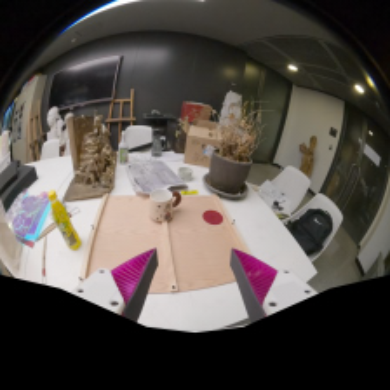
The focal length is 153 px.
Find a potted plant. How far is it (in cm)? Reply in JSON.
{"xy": [230, 160], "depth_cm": 70.6}
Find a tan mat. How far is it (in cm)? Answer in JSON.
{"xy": [166, 236], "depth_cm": 50.8}
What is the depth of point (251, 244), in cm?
55.5
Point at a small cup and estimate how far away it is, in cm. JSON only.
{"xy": [164, 207], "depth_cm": 53.3}
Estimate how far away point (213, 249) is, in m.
0.51
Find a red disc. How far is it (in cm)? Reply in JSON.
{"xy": [213, 218], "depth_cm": 64.7}
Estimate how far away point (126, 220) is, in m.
0.55
